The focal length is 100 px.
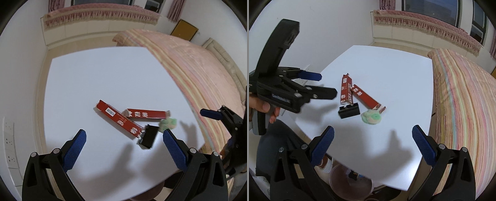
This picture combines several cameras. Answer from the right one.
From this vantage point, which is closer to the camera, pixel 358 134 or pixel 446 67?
pixel 358 134

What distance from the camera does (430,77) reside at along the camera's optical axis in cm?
22.8

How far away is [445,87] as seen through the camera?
0.362 meters

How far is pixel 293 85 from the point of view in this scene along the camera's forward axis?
0.291 feet

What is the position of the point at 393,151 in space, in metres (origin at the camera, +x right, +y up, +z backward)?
(0.035, -0.084, -0.138)

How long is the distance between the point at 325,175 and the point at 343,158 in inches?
24.02

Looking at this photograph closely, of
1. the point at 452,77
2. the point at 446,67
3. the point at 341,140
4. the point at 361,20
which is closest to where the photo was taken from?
the point at 341,140

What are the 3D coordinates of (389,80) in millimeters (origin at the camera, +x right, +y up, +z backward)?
(41, 49, -229)

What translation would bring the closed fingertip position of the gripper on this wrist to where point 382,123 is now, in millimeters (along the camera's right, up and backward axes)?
(17, -5, -40)

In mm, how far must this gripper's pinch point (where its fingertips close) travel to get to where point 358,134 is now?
47

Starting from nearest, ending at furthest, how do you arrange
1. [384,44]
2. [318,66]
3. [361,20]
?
[318,66] → [361,20] → [384,44]

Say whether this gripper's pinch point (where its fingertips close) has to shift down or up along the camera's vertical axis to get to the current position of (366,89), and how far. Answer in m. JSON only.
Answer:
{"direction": "up", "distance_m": 0.061}

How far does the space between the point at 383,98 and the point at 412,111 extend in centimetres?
6.9

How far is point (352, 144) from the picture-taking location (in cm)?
15.0

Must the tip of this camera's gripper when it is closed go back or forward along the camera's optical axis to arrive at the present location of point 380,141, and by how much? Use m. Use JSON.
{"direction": "forward", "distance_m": 0.021}

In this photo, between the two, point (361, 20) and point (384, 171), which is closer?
point (384, 171)

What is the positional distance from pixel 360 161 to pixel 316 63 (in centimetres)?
76.4

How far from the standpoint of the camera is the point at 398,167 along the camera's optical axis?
12.1cm

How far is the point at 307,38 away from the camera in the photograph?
1.473ft

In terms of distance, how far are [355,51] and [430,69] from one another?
287 mm

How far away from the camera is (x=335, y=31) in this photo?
0.659m

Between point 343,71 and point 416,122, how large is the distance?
0.784ft

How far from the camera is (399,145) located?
0.143m

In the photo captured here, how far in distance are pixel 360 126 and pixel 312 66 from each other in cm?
68.4

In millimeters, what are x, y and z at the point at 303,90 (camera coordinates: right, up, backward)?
(-81, 12, -90)

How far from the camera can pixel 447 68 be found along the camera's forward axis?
16.09 inches

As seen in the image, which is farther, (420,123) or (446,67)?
(446,67)
